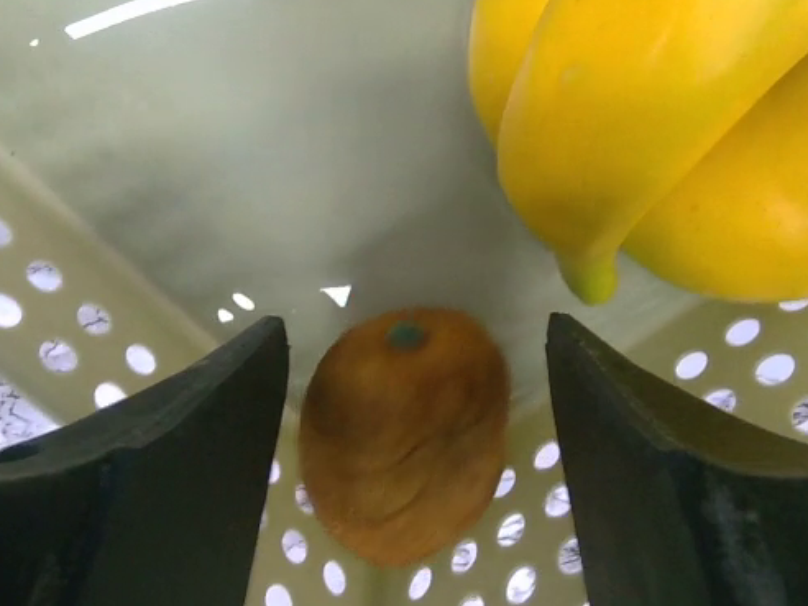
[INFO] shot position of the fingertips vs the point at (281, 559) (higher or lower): higher
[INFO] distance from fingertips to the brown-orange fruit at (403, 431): 0.023 meters
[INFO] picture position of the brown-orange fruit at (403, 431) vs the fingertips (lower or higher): lower
